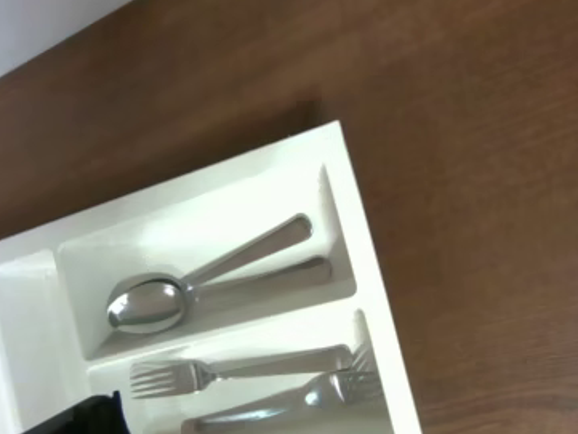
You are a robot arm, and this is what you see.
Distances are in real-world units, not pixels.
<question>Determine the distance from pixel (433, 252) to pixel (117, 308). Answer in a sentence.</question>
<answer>The segment joining pixel (433, 252) and pixel (117, 308) has a length of 25.9 centimetres.</answer>
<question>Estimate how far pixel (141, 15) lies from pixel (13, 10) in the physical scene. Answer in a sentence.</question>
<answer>A straight line from pixel (13, 10) to pixel (141, 15) would be 9.9 centimetres long.</answer>
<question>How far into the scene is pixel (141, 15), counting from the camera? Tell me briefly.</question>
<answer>Measured from the camera, pixel (141, 15) is 48.6 centimetres away.</answer>
